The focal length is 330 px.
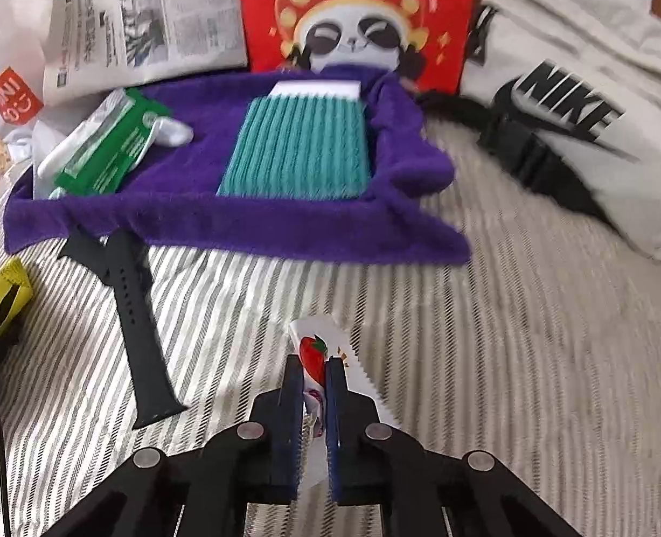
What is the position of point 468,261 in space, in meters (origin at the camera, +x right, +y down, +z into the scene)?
(0.083, -0.005, 0.188)

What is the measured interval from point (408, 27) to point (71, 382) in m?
0.39

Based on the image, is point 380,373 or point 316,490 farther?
point 380,373

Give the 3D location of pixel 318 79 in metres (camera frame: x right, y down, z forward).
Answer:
(-0.010, -0.185, 0.287)

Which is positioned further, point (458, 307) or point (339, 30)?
point (339, 30)

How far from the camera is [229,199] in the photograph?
0.17 metres

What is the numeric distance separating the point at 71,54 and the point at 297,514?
0.50 m

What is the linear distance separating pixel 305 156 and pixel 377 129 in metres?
0.07

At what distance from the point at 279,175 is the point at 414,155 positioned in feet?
0.27

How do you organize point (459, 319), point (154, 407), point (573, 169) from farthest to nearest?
point (573, 169) > point (459, 319) > point (154, 407)

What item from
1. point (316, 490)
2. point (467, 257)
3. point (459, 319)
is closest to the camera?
point (316, 490)

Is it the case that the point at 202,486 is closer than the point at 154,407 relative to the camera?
Yes

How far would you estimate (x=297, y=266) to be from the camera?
0.19 m

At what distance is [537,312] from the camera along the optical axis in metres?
0.17

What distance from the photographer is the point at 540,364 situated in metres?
0.15

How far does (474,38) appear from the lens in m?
0.24

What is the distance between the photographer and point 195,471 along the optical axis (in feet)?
0.20

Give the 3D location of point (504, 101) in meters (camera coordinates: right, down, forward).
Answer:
(0.160, -0.153, 0.244)

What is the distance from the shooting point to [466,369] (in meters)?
0.15

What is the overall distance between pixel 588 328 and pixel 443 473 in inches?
6.30

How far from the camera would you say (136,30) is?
0.867 ft

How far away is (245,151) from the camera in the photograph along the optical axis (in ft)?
0.64

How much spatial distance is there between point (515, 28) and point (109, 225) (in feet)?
1.23
